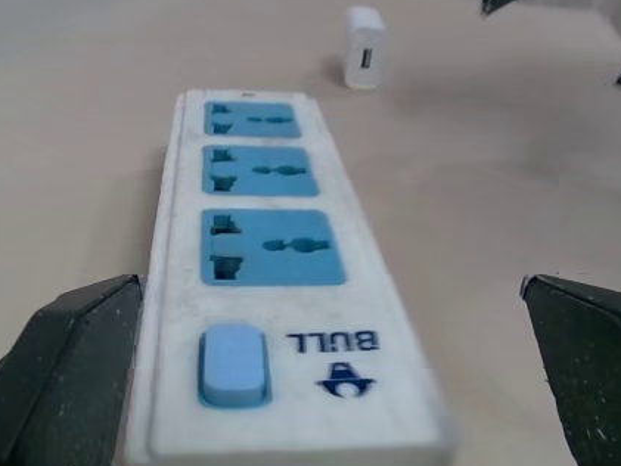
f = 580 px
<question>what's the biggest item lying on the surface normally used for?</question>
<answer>it's used to plug several electrical devices into one power supply.</answer>
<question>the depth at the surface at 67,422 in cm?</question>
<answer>6.6 cm</answer>
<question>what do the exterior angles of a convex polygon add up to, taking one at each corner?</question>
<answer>they always add up to 360 degrees.</answer>
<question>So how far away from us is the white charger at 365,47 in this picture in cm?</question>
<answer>32.8 cm</answer>
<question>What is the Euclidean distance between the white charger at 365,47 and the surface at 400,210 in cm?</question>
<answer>14.1 cm</answer>
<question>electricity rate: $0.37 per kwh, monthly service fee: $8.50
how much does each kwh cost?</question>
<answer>$0.37</answer>
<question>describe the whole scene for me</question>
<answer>a white power strip with three blue socket panels and a blue button lies on a plain beige surface. a small white usb charger stands behind it, and something blurry is in the top right corner. dark gripper fingers show at the left and right edges.</answer>
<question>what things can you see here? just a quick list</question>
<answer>power strip, small white usb charger, dark gripper fingers</answer>
